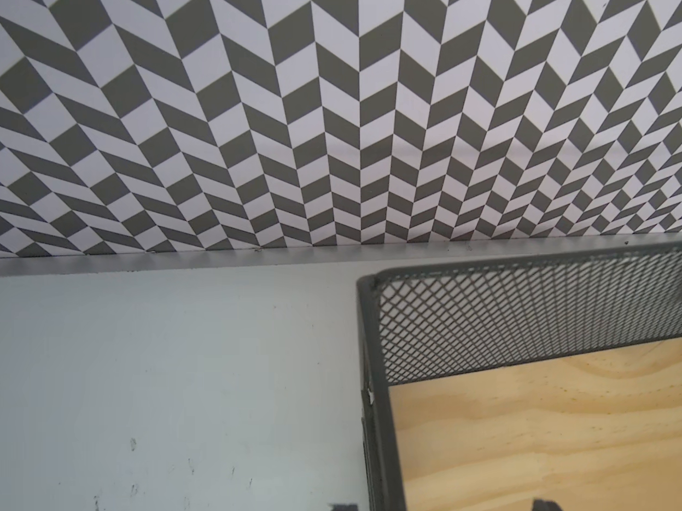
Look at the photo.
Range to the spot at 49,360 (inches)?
Roughly 13.2 inches.
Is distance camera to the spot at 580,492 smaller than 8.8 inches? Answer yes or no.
Yes.
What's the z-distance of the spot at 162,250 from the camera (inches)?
Roughly 15.1 inches.
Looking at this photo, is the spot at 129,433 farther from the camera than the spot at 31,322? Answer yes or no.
No.
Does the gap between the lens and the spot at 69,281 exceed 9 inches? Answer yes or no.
Yes.
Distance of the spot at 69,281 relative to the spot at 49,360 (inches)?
Just about 2.6 inches.
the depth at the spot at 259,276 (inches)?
Approximately 14.6 inches.
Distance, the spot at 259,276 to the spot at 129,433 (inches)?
About 6.0 inches apart.
